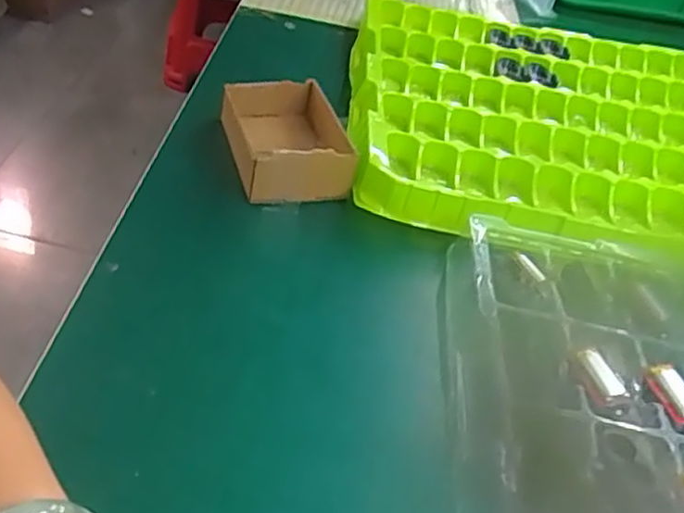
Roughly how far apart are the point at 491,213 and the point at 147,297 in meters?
0.24

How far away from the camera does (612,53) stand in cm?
80.4

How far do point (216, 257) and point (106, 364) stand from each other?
0.367 feet

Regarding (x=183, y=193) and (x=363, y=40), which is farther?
(x=363, y=40)

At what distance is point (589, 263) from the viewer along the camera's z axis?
48.9cm

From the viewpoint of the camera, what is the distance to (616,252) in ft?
1.62

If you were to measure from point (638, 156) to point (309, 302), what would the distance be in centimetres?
36.0

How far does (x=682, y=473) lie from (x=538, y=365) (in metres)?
0.09

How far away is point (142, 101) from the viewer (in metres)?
1.97

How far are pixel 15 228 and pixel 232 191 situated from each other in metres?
1.17

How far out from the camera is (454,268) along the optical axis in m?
0.49

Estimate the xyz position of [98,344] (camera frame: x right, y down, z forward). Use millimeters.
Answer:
(-144, 52, 397)

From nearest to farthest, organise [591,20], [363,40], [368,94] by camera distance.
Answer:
[368,94] < [363,40] < [591,20]

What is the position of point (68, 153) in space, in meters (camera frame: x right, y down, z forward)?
(-0.746, -0.281, 1.797)

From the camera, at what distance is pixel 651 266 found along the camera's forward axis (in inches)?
19.96

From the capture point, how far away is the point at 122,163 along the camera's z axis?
1.74 metres

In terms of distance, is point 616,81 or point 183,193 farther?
point 616,81

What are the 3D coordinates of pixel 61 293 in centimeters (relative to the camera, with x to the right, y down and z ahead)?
(-57.7, 7.6, 137.0)

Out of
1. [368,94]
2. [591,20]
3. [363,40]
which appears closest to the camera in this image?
[368,94]

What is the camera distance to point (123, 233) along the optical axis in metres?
0.46

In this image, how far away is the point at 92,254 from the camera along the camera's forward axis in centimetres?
143.6

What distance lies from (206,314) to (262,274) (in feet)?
0.19

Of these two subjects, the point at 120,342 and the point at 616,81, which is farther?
the point at 616,81
